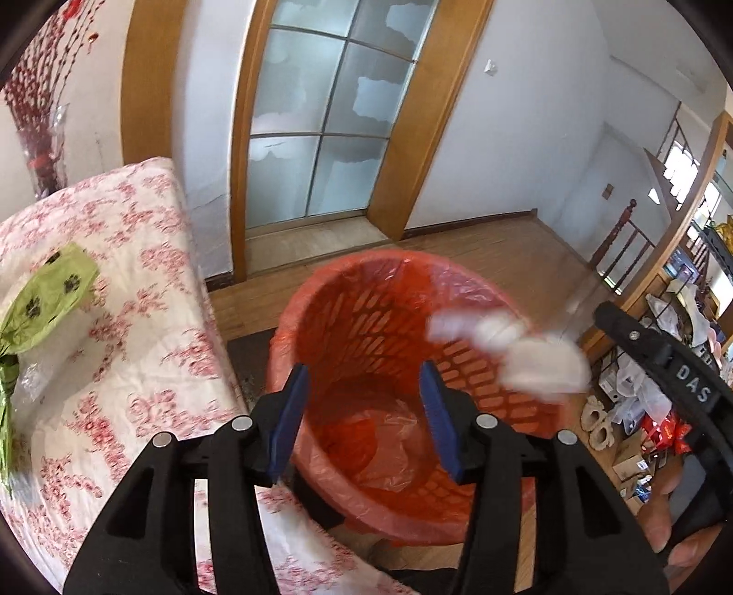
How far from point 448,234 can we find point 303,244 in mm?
1121

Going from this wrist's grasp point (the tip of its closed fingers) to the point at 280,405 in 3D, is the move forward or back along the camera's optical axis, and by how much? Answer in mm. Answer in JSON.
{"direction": "back", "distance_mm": 45}

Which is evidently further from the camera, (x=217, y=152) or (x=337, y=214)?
(x=337, y=214)

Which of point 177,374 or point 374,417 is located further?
point 374,417

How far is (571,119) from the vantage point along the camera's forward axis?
198.4cm

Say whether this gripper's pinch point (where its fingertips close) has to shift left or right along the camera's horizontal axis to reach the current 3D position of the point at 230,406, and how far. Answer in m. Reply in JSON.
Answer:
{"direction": "left", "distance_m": 0.080}

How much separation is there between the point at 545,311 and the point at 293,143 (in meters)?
1.922

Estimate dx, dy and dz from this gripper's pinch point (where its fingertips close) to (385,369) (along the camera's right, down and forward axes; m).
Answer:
(0.031, 0.078, 0.305)

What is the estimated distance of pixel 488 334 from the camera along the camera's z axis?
0.325m

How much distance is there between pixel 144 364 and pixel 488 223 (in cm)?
282.0

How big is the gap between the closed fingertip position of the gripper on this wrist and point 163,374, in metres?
0.129

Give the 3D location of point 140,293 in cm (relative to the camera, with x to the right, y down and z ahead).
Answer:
(-17.9, -0.3, 17.3)

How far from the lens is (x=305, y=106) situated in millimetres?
1059

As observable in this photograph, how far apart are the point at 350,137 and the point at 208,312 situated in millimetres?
1434

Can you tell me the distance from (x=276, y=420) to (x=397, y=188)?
5.415 feet

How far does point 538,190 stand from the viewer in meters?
2.724

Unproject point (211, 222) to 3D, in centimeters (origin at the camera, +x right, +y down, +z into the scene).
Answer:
(-56.5, -27.7, 90.3)

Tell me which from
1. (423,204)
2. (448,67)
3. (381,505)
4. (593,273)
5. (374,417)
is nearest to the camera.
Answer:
(381,505)

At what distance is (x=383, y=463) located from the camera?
0.373 metres

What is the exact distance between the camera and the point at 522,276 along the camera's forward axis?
6.443 feet

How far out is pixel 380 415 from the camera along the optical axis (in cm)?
42.7

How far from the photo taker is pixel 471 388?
1.172 feet

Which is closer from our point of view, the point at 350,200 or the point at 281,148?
the point at 281,148

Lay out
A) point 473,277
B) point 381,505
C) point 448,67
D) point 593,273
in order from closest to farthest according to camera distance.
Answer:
point 381,505
point 473,277
point 448,67
point 593,273

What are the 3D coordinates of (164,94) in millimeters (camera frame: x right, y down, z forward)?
(-553, -556, 468)

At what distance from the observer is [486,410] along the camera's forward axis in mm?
321

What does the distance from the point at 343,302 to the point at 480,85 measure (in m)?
1.583
